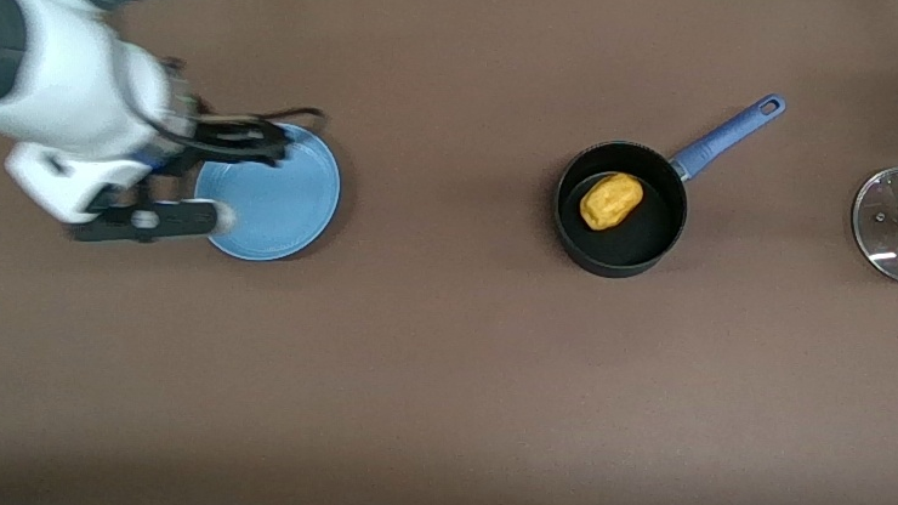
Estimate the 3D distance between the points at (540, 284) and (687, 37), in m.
0.438
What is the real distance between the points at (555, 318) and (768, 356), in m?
0.283
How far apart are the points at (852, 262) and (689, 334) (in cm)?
24.7
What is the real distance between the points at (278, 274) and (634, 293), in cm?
48.0
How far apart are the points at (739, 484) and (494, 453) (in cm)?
30.8
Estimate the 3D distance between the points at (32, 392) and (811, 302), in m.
1.023
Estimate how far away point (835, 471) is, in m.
0.989
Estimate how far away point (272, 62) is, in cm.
117.3
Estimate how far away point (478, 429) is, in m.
1.005
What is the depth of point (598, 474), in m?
0.991
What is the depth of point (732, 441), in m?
1.002
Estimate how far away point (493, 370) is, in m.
1.030
